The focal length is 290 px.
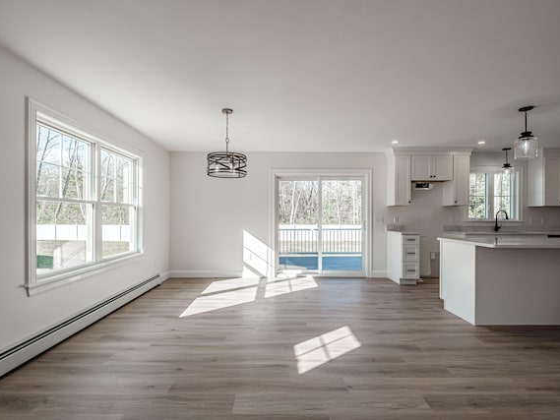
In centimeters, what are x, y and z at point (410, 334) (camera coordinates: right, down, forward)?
(133, 127, 301)

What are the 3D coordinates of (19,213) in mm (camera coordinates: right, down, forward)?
(-2126, 32, 2337)

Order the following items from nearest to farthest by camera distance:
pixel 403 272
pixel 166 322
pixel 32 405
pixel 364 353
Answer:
pixel 32 405 → pixel 364 353 → pixel 166 322 → pixel 403 272

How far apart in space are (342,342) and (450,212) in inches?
166

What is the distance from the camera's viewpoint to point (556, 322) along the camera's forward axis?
332cm

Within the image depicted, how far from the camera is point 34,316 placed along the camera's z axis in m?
2.47

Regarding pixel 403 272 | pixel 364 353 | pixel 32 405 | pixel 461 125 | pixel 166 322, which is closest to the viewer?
pixel 32 405

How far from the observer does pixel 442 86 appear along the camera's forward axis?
282 cm

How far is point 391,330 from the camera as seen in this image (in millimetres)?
3133

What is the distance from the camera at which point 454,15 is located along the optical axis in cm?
182

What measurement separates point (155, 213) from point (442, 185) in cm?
541

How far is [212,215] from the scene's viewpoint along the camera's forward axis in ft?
18.6

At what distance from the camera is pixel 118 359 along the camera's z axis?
2.44 meters

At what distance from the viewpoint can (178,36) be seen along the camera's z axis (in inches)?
79.1

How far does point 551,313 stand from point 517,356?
1241 mm

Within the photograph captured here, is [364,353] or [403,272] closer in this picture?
[364,353]

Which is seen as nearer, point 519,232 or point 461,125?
point 461,125

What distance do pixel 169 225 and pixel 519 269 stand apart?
5352 millimetres

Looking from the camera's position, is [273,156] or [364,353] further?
[273,156]

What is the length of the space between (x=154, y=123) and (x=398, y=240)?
4445mm

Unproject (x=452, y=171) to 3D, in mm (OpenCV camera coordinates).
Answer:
(3139, -700, 5417)

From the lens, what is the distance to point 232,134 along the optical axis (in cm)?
447

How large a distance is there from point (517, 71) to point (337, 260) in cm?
428
